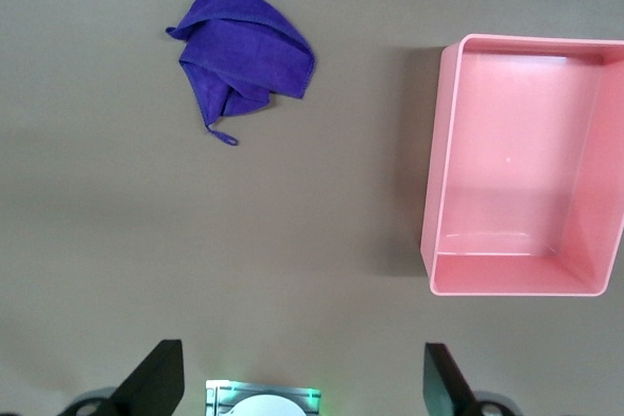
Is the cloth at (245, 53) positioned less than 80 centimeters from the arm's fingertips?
yes
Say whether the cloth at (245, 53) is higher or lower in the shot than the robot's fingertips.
higher
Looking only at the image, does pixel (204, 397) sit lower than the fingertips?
yes
